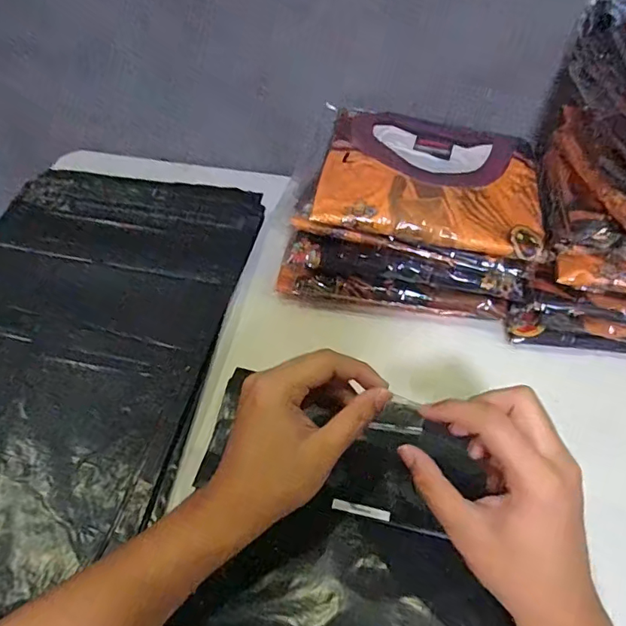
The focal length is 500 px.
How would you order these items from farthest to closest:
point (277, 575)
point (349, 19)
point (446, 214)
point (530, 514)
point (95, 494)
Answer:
point (349, 19)
point (446, 214)
point (95, 494)
point (277, 575)
point (530, 514)

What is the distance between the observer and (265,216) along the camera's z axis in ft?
2.06

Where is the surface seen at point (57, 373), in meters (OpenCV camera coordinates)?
(-0.241, 0.057, 0.477)

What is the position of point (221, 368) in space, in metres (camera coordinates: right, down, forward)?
(-0.091, 0.055, 0.502)

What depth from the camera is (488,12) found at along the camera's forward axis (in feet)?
1.79

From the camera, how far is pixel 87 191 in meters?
0.64

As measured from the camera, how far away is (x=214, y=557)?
32.0 centimetres

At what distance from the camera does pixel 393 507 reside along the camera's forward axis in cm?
39.4

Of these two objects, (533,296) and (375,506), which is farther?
(533,296)

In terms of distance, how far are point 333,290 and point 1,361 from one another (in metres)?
0.33

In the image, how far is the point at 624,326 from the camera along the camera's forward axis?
48.1cm

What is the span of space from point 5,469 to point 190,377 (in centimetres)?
16.6

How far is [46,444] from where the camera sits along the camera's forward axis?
43.4cm

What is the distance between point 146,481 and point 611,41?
0.54 metres

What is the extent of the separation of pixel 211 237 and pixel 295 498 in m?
0.35

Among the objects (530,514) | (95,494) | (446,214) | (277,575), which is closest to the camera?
(530,514)

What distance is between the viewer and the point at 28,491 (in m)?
0.41

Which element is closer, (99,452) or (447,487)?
(447,487)

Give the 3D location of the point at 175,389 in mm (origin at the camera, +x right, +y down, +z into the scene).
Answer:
(-128, 71, 472)

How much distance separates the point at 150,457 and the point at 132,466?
0.01 m

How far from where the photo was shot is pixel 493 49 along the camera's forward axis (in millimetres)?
564

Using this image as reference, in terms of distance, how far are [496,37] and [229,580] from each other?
59.5 cm

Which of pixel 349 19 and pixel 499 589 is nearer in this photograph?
pixel 499 589
